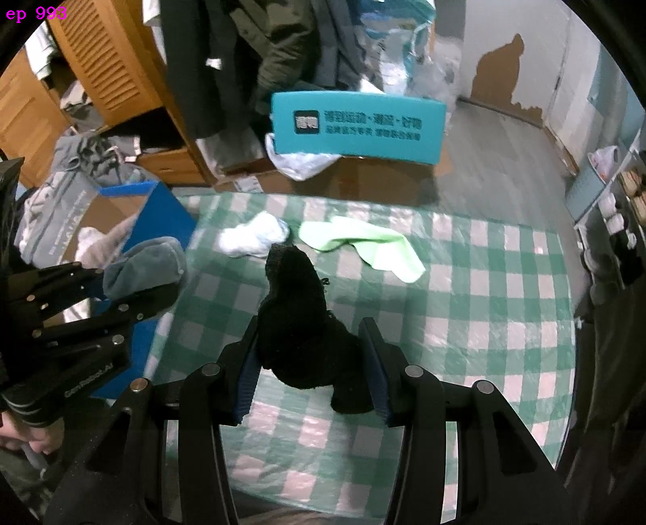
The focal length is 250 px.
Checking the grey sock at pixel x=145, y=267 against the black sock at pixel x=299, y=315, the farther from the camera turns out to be the grey sock.
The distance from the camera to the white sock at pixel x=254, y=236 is 12 inches.
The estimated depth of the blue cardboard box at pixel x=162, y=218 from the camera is 12 inches.
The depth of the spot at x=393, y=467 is 8 inches.
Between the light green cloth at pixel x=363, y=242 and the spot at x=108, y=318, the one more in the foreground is the spot at x=108, y=318.
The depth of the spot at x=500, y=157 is 33 inches.
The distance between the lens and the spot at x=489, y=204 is 29 inches.
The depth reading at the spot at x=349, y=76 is 15 inches.
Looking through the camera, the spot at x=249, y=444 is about 9 inches away.
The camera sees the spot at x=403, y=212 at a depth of 12 inches.
